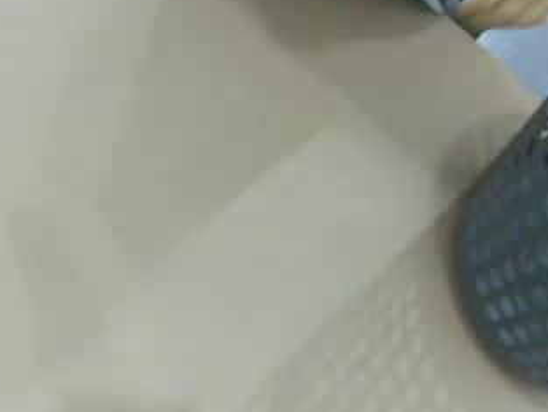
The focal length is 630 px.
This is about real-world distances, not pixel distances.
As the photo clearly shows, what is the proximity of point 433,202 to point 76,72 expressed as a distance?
285 millimetres

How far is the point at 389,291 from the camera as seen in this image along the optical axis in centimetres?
44.7

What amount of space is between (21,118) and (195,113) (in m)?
0.125

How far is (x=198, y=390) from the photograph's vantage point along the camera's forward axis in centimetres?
39.3

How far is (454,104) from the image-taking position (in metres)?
0.517

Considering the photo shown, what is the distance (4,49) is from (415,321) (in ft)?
1.194

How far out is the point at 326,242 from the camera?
448mm

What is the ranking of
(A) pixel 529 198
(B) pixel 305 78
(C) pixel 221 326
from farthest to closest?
(B) pixel 305 78, (C) pixel 221 326, (A) pixel 529 198

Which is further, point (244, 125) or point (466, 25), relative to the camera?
point (466, 25)

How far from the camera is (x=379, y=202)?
46.8cm

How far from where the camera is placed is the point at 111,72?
0.452 m

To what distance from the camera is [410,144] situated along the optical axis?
1.614 ft

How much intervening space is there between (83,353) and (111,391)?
0.030 meters

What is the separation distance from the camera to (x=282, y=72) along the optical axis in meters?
0.486

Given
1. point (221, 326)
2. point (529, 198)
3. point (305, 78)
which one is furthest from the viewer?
point (305, 78)

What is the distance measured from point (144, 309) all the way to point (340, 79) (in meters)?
0.236

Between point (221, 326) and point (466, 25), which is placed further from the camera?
point (466, 25)

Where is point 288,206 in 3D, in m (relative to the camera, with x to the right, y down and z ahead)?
(0.010, 0.000, 0.449)

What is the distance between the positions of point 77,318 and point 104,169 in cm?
10.4

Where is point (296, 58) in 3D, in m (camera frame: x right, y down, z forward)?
(0.018, -0.117, 0.493)

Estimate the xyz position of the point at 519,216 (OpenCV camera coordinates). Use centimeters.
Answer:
(14.8, 0.3, 36.4)

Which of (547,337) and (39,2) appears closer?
(547,337)

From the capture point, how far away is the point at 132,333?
394 millimetres
